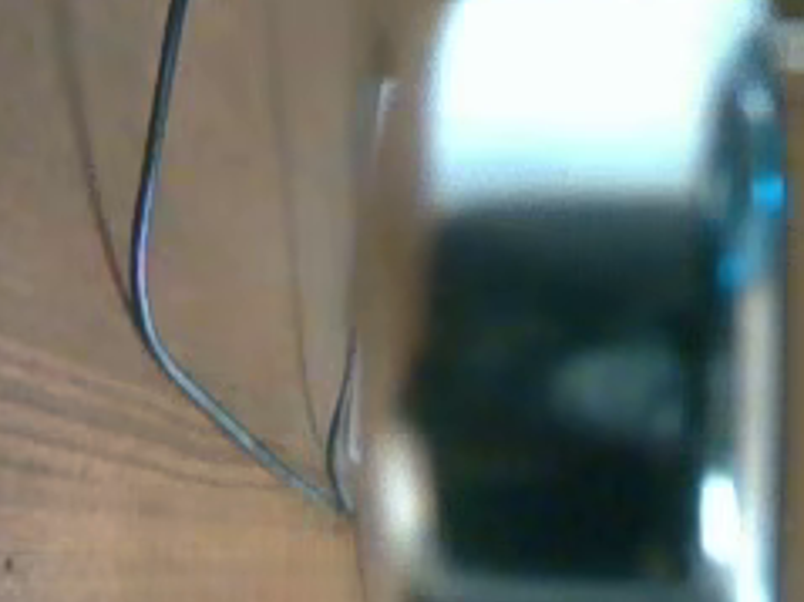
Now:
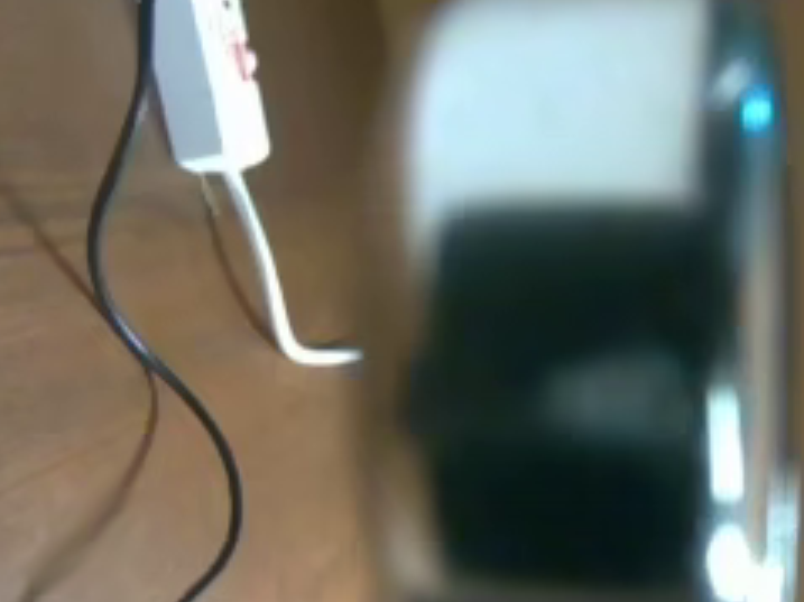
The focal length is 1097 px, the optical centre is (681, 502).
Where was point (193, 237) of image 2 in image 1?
[345, 513]
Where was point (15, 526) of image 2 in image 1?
out of view
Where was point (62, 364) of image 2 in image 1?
[217, 584]
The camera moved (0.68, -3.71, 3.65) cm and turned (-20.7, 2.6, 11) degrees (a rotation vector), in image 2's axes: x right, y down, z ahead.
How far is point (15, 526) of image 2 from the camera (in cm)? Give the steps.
Match in image 1: out of view, so can't triangulate
Depth by eye ≈ 34.7 cm
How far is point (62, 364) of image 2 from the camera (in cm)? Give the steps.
Match in image 1: (217, 584)
Lens distortion: small
Corrected for the turn = (217, 584) rotated by (20.7, -2.6, -11) degrees = (131, 277)
Disparity in y = 277 - 364 = -87 px
Pixels from centre = 277 - 502 = -225 px
Depth = (focal length * move down - pixels from centre * move ahead) / disparity = (1097 * (-3.71) - (-225) * 3.65) / (-87) = (-4069.87 - (-821.25)) / (-87) = -3248.62 / (-87) = 37.3 cm
